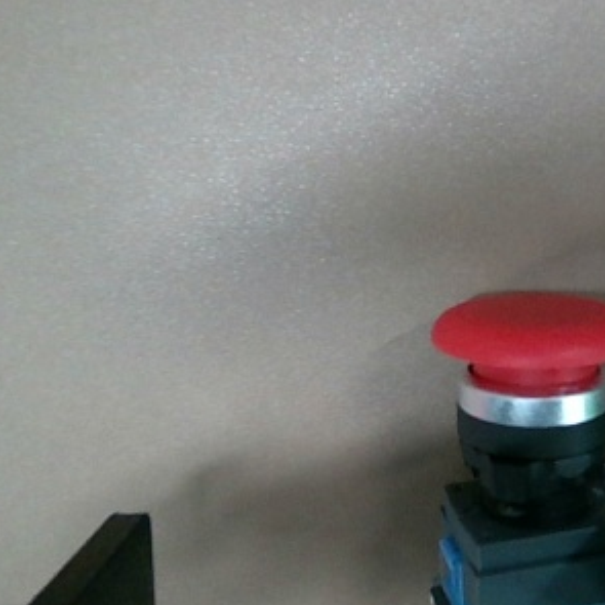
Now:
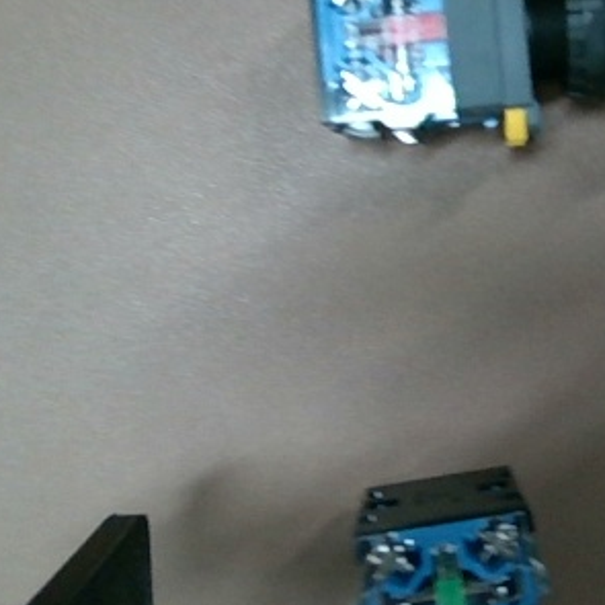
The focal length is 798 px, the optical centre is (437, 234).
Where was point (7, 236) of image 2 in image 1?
[386, 225]
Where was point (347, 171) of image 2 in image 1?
out of view
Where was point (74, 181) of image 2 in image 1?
[461, 173]
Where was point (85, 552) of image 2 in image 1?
on the gripper
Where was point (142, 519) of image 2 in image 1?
on the gripper
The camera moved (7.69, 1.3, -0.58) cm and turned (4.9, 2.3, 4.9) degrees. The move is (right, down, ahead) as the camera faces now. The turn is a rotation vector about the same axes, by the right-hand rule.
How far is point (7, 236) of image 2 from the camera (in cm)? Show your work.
Same point in image 1: (386, 225)
Lens distortion: small
Without the rotation = (386, 225) rotated by (-4.9, -2.3, -4.9) degrees = (356, 299)
Shift in x = 356 - 7 = 349 px
Pixels from centre = 356 - 437 = -81 px
Depth = (focal length * move right - pixels from centre * move ahead) / shift = (798 * 7.69 - (-81) * (-0.58)) / 349 = (6136.62 - 46.98) / 349 = 6089.64 / 349 = 17.4 cm
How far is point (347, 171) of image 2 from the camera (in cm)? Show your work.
Same point in image 1: out of view, so can't triangulate
Estimated depth: about 17.4 cm
